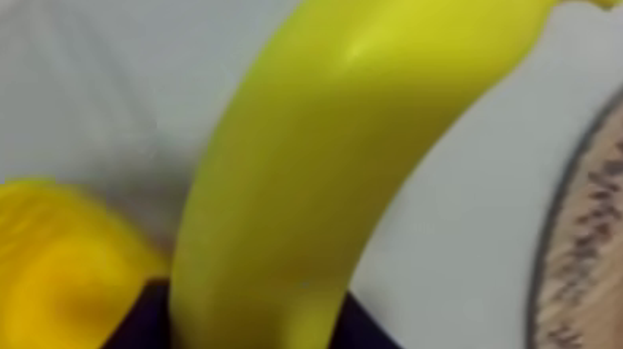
Prompt: distance camera the surface at (129,279)
(Unit: m)
Response: around 0.351 m

Prompt: Please report the distance between the lens and the surface at (148,157). (Unit: m)
Response: around 0.377 m

Prompt: From the camera, how far is the surface at (470,348)? (Unit: m)
Response: around 0.330 m

Prompt: Estimate the distance between the camera and the surface at (460,311). (Unit: m)
Response: around 0.333 m

Prompt: Guess how far the surface at (549,229) is from the lens. (Unit: m)
Response: around 0.326 m

